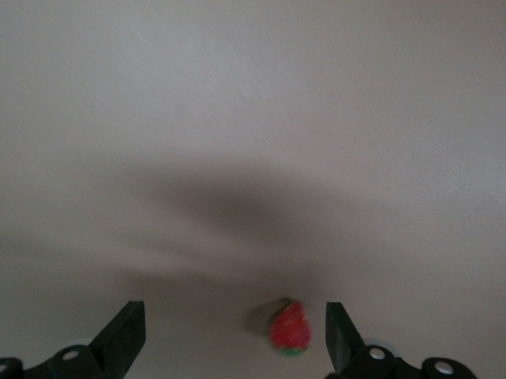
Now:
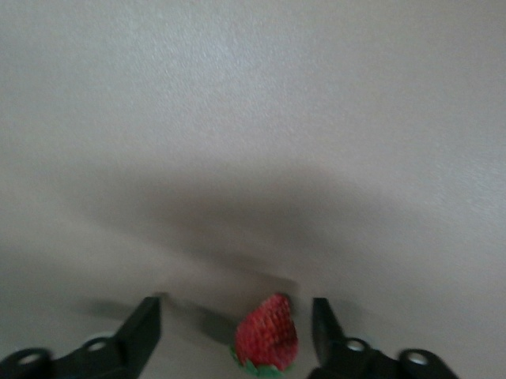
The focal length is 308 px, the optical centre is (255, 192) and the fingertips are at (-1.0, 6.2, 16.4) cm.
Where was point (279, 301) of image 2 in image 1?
[296, 307]
